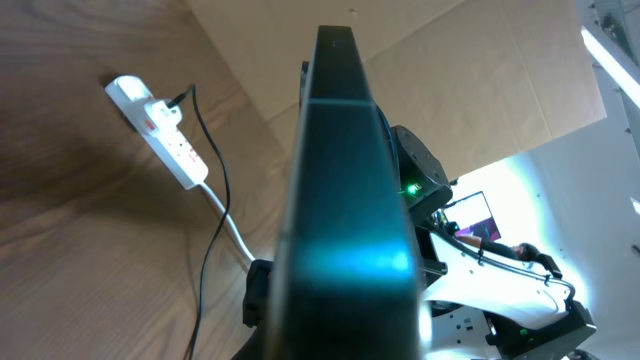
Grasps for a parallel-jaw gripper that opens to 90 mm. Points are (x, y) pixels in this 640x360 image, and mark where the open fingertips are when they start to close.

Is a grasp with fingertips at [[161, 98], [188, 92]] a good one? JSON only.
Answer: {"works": true}

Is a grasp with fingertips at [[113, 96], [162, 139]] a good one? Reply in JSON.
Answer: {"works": false, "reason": "slips"}

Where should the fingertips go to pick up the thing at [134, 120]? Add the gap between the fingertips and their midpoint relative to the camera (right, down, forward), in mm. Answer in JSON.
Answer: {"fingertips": [[163, 76], [196, 120]], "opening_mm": 79, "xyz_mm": [-222, -127, 505]}

